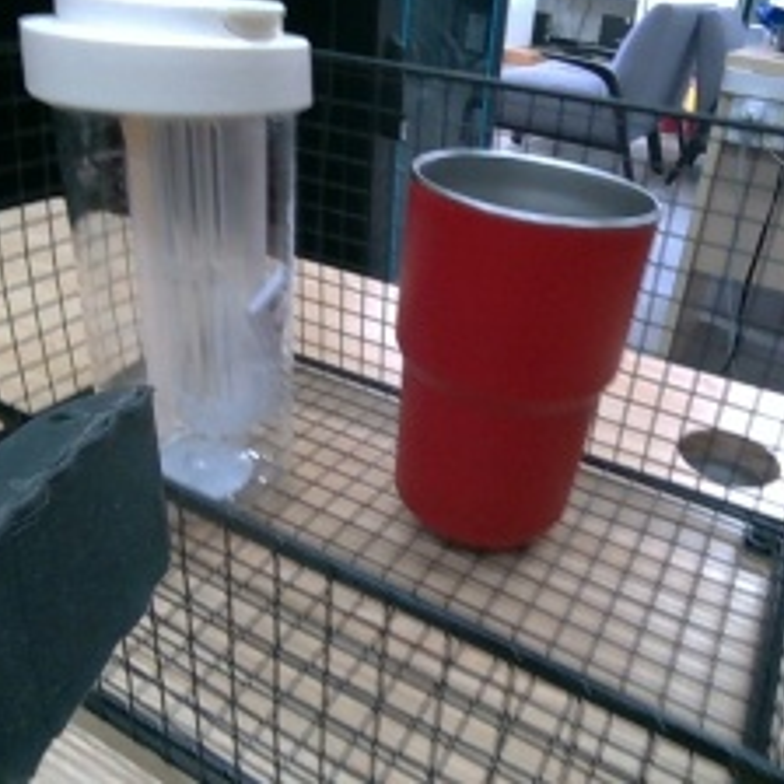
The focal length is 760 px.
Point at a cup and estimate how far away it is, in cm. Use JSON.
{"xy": [519, 348], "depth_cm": 24.1}
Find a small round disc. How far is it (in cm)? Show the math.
Location: (726, 456)
Opposite edges: (680, 456), (775, 456)
Span in pixels = 775 − 680 = 95 px
Actual span ≈ 5.0 cm
Depth = focal length × actual span ÷ span in pixels = 760 × 5.0 ÷ 95 = 40.0 cm
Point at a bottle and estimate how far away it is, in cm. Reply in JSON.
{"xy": [183, 274], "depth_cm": 24.0}
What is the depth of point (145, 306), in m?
0.243
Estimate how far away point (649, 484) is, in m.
0.344
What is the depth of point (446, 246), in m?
0.236
